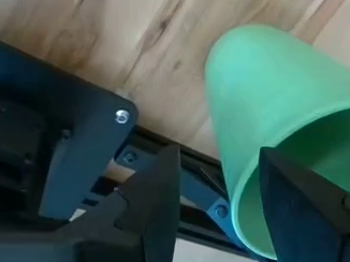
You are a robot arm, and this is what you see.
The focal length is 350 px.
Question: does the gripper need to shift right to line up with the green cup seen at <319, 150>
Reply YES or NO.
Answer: YES

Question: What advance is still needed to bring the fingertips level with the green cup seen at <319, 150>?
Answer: 5.6 cm

